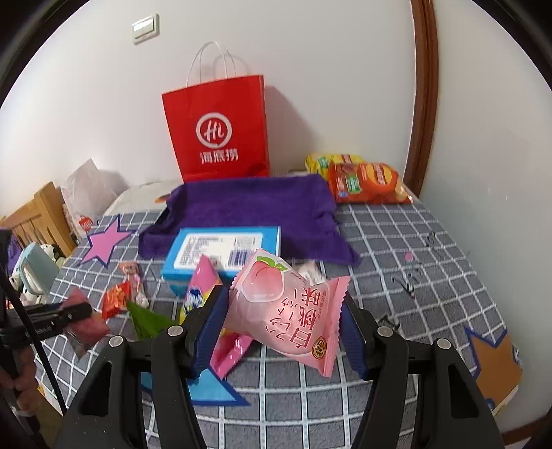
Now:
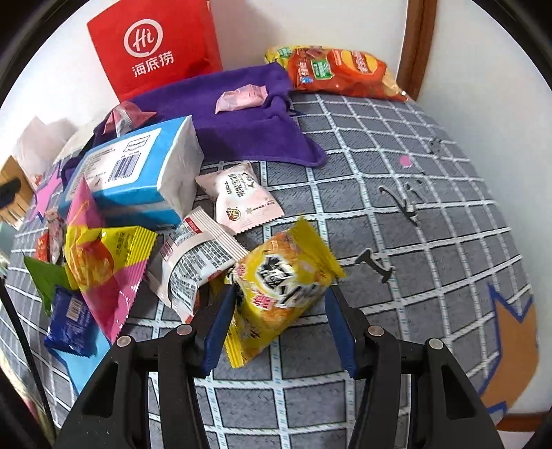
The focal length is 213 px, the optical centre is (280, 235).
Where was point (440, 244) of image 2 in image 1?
[428, 307]
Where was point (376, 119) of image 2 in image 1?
[390, 225]
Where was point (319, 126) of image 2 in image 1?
[353, 234]
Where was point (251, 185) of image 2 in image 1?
[321, 278]
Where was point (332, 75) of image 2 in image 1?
[360, 190]
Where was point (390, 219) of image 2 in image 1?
[398, 296]
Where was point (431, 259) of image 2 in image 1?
[423, 316]
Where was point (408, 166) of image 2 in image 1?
[410, 260]
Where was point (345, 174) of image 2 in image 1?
[372, 270]
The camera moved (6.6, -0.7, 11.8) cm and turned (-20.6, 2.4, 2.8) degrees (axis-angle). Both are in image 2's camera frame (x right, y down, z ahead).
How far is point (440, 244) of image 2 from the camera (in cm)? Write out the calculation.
Match in image 1: (428, 307)
Lens distortion: too large to triangulate
Estimated depth ≈ 14.4 cm
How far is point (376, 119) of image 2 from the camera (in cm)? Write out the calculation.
Match in image 1: (390, 225)
Lens distortion: too large to triangulate
Estimated depth ≈ 23.9 cm
